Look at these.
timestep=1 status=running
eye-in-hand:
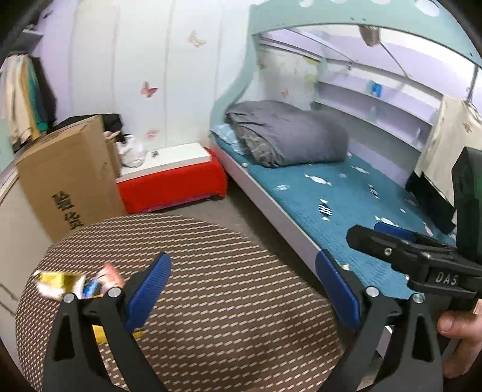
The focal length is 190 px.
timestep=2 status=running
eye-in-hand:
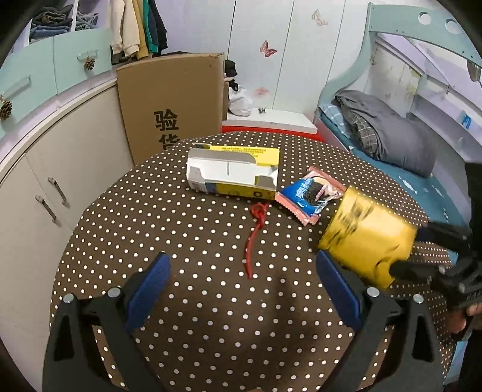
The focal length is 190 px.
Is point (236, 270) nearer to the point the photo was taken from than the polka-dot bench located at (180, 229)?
Yep

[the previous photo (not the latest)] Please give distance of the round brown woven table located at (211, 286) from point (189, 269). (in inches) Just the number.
1.7

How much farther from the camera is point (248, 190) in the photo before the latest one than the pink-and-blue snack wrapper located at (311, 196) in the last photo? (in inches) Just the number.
36.8

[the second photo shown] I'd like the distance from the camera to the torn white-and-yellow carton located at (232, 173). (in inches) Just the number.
6.9

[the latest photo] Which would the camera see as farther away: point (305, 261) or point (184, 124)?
point (184, 124)

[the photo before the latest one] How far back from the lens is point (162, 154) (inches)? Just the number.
50.1

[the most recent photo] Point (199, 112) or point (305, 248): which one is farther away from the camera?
point (199, 112)

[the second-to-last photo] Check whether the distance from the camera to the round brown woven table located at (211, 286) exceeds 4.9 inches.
Yep

